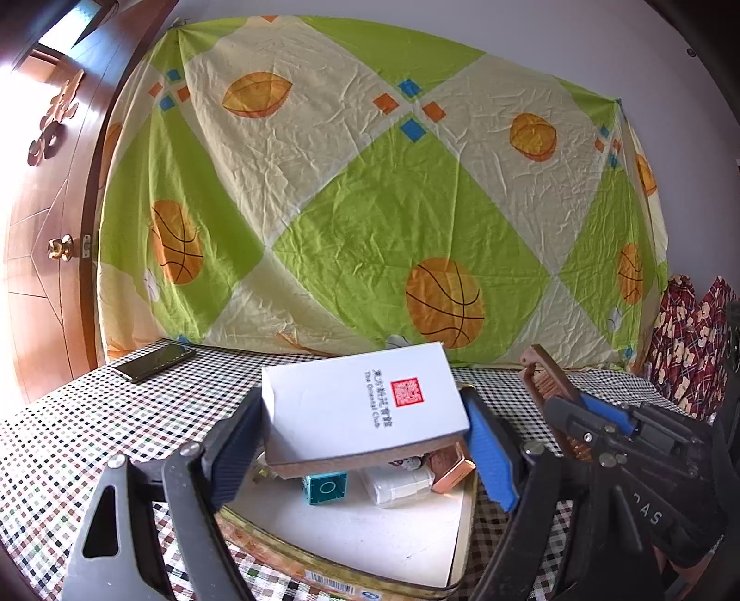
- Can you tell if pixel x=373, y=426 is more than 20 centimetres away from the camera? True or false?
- False
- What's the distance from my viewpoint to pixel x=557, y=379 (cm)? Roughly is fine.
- Approximately 14 centimetres
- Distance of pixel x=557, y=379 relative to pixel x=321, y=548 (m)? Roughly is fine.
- Approximately 0.19 metres
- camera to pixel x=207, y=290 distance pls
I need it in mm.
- Approximately 470 millimetres
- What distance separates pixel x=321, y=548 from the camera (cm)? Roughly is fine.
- Approximately 14 centimetres
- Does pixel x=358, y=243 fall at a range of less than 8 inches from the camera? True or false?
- False
